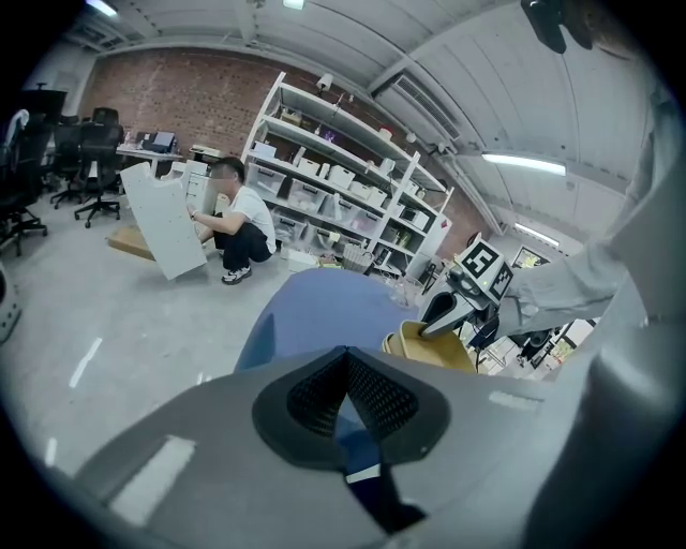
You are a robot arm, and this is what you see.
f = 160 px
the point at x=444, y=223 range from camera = 2.69 metres.
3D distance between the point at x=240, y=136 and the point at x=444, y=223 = 3.57 metres.
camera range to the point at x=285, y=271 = 1.61 metres.
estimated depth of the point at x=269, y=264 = 1.58 metres.
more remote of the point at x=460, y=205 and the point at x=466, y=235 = The point at x=466, y=235.
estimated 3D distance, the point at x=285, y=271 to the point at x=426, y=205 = 2.29 metres.
